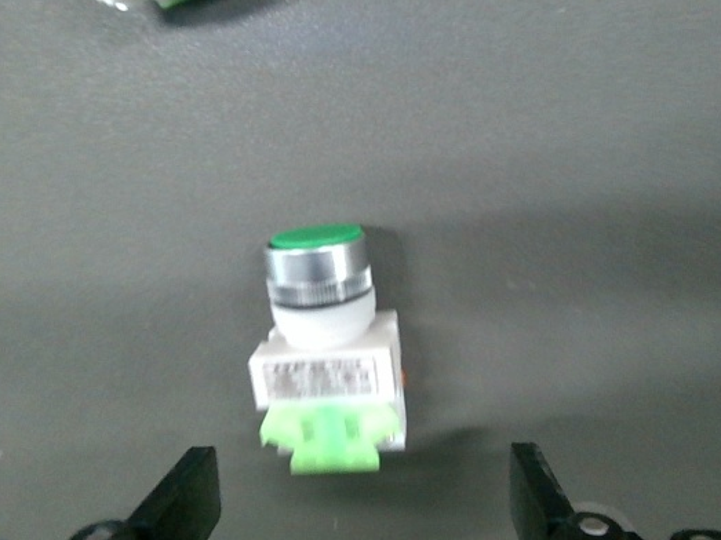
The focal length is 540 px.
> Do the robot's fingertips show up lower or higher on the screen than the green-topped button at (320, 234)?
lower
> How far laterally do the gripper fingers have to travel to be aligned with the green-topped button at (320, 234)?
left by 1.1 cm
